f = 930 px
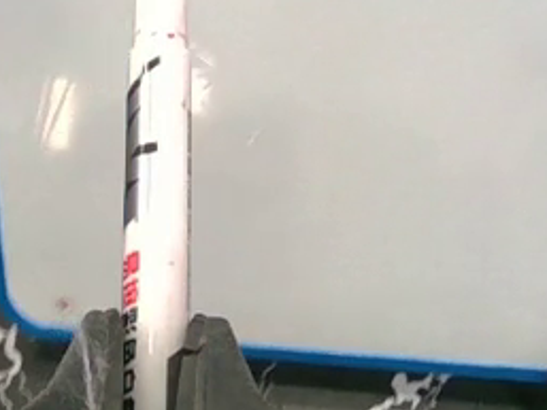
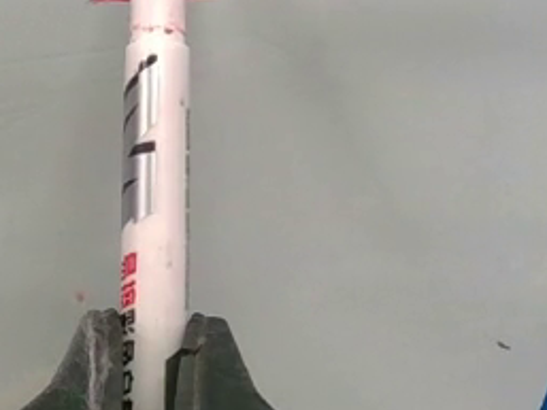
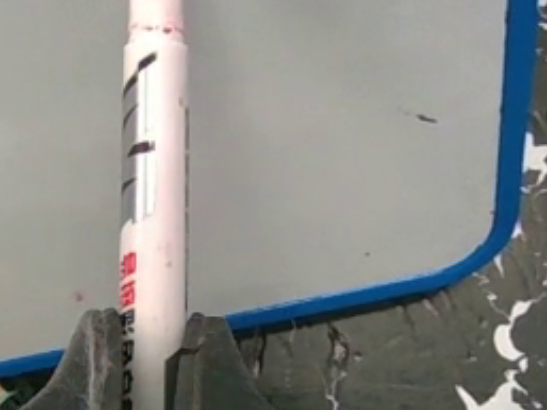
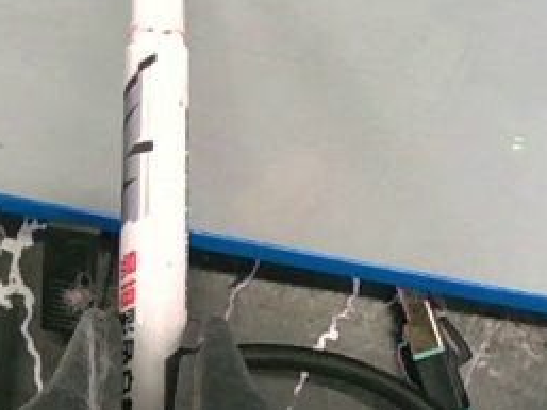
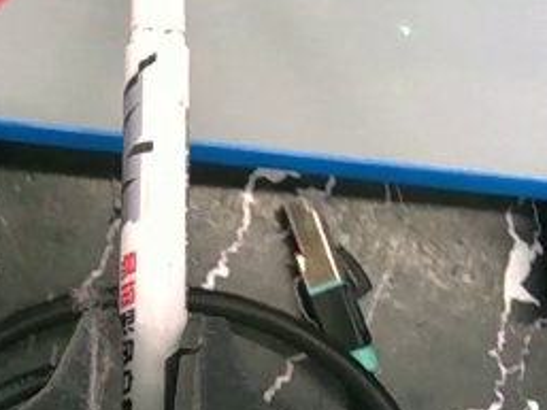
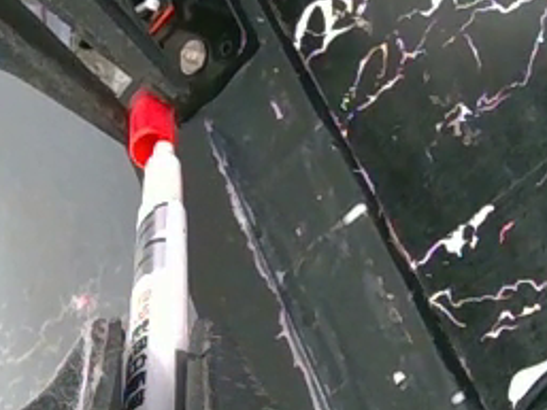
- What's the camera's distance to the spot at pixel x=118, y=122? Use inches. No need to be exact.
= 10
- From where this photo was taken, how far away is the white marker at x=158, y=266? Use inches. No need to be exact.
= 7
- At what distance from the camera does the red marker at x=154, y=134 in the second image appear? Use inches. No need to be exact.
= 5
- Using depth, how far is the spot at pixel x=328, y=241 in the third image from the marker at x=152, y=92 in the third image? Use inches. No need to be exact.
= 3
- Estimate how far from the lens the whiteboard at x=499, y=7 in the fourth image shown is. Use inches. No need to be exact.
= 7
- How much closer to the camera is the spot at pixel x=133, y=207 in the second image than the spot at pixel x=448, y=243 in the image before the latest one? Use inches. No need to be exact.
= 4
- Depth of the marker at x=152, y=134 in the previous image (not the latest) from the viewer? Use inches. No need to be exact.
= 5
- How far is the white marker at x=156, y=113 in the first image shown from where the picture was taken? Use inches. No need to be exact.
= 5
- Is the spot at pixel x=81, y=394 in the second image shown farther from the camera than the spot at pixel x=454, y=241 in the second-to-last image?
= no
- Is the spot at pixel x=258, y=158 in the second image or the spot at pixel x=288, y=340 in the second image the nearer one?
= spot at pixel x=258, y=158 in the second image
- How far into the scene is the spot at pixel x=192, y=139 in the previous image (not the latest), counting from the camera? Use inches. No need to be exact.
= 8
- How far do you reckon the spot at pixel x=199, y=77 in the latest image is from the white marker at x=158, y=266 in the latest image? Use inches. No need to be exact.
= 14
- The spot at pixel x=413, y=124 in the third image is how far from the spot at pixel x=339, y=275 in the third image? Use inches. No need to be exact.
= 2
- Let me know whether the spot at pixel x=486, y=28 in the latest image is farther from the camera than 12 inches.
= yes
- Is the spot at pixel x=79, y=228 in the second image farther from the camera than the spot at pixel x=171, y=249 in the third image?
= yes
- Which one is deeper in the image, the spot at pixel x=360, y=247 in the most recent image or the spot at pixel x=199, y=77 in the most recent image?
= spot at pixel x=199, y=77 in the most recent image
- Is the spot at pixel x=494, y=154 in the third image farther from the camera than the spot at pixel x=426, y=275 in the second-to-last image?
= no
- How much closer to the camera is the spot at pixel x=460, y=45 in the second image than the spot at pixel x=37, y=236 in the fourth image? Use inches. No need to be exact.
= 3
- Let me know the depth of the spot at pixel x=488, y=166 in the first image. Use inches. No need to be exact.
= 12
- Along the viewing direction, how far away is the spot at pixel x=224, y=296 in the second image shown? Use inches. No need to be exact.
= 8
